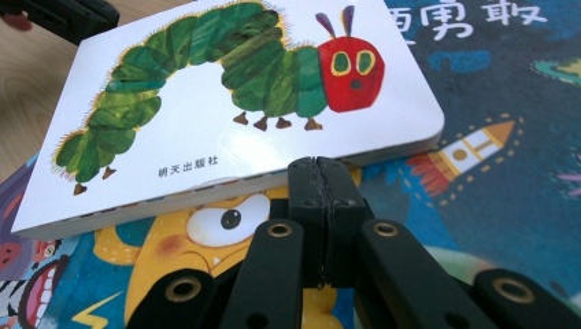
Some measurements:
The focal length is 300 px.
From the lens, the spot at pixel (533, 26) is about 12.8 cm away.
The distance between the lens and the spot at pixel (237, 41) is 14.5 cm.
The camera sees the spot at pixel (355, 189) at a depth of 7.5 cm.
The vector from the spot at pixel (533, 26) to the spot at pixel (551, 248) has a length of 9.8 cm.
Seen from the camera, the spot at pixel (382, 89) lies at a depth of 11.7 cm.
